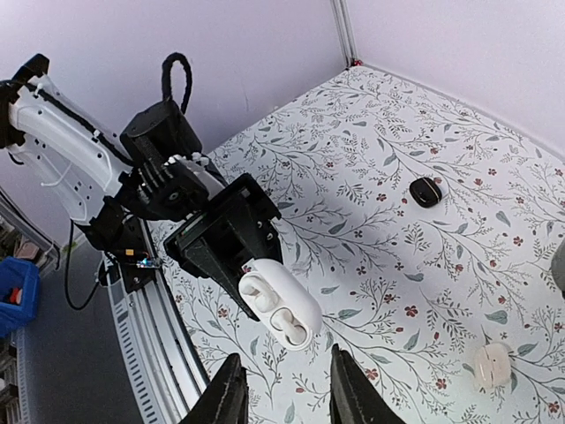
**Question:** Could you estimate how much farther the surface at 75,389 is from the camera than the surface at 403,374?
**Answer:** ~9.2 cm.

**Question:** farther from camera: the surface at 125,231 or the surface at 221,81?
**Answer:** The surface at 221,81.

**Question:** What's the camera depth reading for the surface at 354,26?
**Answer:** ~73.3 cm.

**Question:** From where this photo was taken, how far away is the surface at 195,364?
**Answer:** ~39.0 cm.

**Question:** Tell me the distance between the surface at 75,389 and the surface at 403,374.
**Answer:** ~55.8 cm.

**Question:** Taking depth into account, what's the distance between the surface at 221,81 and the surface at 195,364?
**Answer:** ~62.6 cm.

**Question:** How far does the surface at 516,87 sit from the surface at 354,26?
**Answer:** ~48.4 cm.

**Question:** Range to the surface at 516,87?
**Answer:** ~43.2 cm.

